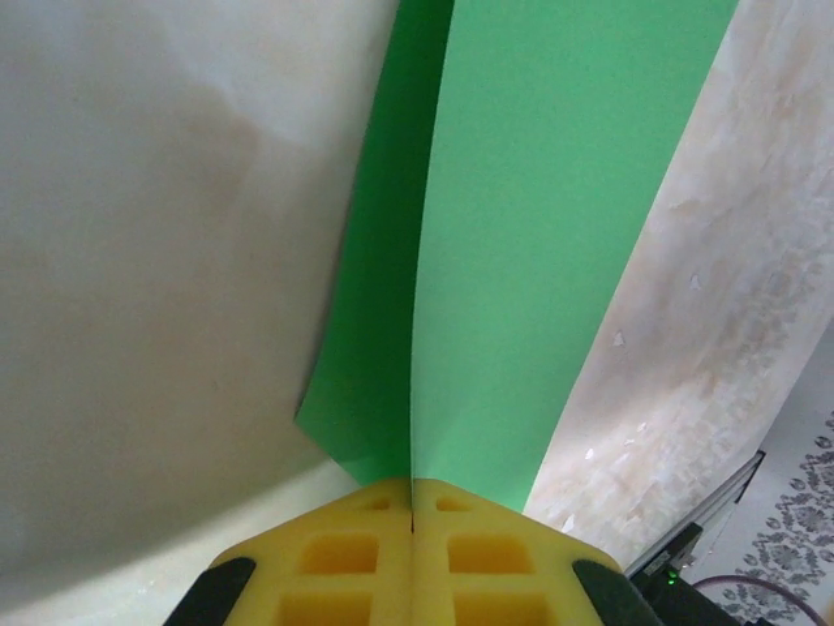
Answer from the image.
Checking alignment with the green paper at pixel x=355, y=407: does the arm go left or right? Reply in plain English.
In the photo, the green paper at pixel x=355, y=407 is found to the left of the gripper.

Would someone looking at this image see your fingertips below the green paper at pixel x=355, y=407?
Yes.

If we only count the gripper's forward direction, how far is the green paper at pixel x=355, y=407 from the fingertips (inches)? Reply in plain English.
To be level with the green paper at pixel x=355, y=407, the gripper must still advance 0.4 in.

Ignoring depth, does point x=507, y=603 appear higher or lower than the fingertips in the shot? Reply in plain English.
In the shot, point x=507, y=603 appears lower than the fingertips.

